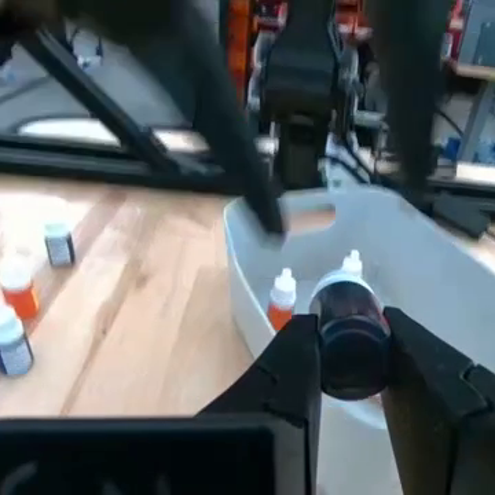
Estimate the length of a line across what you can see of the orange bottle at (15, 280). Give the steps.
Physical span ≈ 4.4 cm
Edges: (9, 256), (27, 320)
Span in the image = √((27 − 9)² + (320 − 256)²) = 66 px
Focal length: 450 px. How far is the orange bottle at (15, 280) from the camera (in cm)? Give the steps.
Depth = focal length × physical span / span in the image = 450 × 4.4 / 66 = 30.0 cm
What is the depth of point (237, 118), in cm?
10.6
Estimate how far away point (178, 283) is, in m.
0.350
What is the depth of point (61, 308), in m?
0.312
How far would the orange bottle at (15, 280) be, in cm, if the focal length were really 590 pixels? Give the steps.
Depth = focal length × physical span / span in the image = 590 × 4.4 / 66 = 39.3 cm
